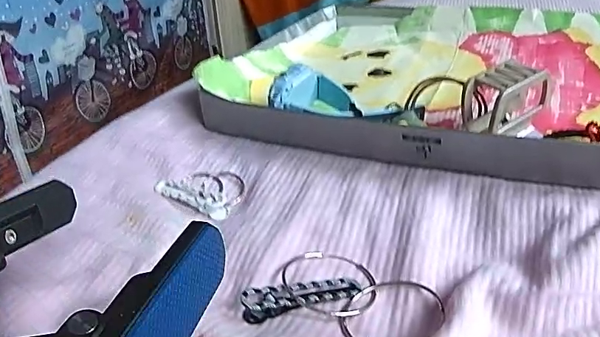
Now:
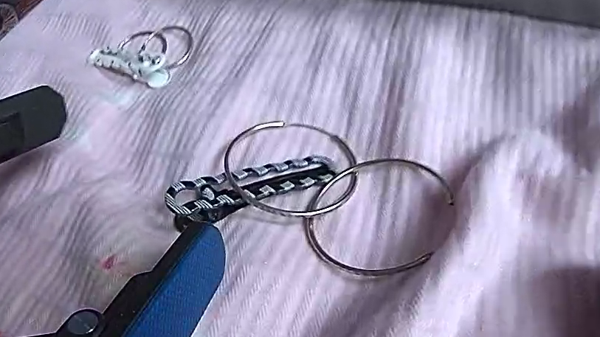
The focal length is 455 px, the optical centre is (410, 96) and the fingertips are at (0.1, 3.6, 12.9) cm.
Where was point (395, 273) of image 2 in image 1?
out of view
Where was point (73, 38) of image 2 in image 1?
[139, 168]
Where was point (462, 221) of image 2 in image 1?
[449, 320]
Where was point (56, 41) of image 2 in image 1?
[124, 168]
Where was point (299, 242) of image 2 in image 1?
[336, 332]
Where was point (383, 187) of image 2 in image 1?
[395, 300]
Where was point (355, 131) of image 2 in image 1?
[374, 262]
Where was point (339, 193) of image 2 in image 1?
[363, 303]
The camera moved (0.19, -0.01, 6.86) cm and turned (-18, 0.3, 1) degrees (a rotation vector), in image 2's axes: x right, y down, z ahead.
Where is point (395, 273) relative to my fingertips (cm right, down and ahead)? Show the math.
Same point in image 1: out of view, so can't triangulate
Depth ≈ 11.7 cm
Right of the camera ≈ -0.4 cm
Down from the camera ≈ 4.8 cm
From the fingertips = (right, down, depth) - fingertips = (-0.4, 4.8, 11.7) - (0.1, 3.6, 12.9) = (-0.5, 1.2, -1.2) cm
Is that point where the fingertips would close? yes
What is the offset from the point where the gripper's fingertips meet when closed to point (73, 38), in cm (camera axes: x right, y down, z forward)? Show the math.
Same point in image 1: (139, 168)
Lens distortion: too large to triangulate
Depth ≈ 19.8 cm
Right of the camera ≈ -18.5 cm
Down from the camera ≈ -3.2 cm
From the fingertips = (right, down, depth) - fingertips = (-18.5, -3.2, 19.8) - (0.1, 3.6, 12.9) = (-18.6, -6.8, 6.9) cm
Is that point where the fingertips would close? no
